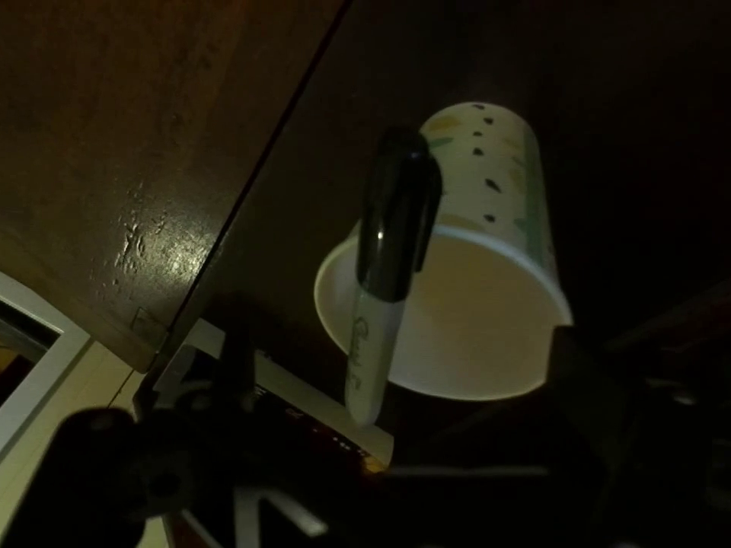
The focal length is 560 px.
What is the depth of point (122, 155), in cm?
36.7
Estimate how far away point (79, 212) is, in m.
0.425
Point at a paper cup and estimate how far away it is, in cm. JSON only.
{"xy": [485, 303], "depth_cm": 20.3}
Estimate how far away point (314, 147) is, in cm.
30.1
